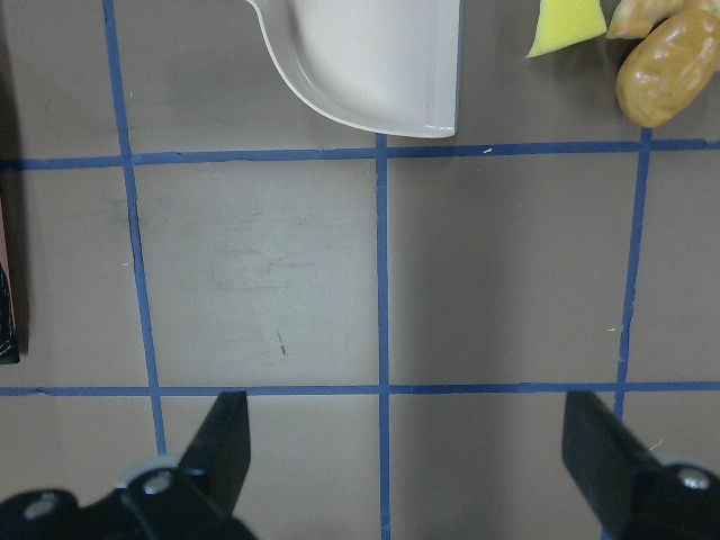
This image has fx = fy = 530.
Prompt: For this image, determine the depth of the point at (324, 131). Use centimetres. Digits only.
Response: 48.1

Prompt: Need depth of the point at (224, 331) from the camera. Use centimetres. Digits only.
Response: 53.0

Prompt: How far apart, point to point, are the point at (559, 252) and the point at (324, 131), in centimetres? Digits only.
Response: 24.8

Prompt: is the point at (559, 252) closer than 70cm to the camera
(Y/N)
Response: Y

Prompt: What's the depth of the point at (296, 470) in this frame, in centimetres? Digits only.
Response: 56.6

